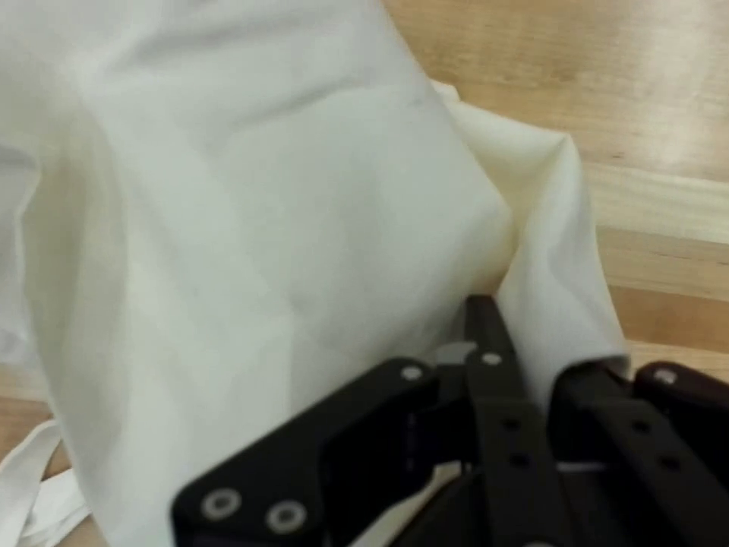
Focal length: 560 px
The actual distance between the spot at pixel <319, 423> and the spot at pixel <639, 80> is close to 193 millimetres.
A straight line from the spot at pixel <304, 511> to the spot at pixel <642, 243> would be 207 millimetres long.
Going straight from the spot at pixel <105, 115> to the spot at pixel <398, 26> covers 113 millimetres.
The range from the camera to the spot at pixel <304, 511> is 85 millimetres.
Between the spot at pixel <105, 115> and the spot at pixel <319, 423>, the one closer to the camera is the spot at pixel <319, 423>.
